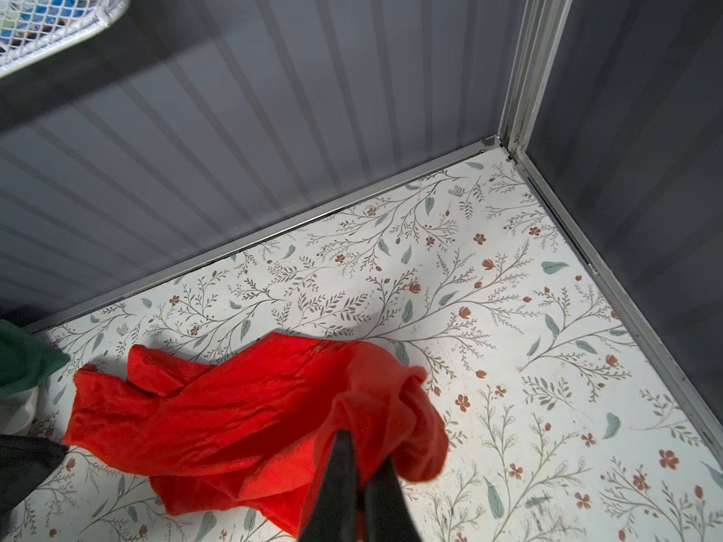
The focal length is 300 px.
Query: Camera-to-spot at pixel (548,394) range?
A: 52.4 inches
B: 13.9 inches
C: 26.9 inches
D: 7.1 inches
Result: B
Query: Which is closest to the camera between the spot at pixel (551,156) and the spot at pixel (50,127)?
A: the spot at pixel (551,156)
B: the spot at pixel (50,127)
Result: B
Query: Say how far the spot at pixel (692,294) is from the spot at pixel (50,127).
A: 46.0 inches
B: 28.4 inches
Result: B
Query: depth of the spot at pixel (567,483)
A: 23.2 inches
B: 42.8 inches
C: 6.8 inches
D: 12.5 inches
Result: D
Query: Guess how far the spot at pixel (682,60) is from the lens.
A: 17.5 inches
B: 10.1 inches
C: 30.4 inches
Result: B
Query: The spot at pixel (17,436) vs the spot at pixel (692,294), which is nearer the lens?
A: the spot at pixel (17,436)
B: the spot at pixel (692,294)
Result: B
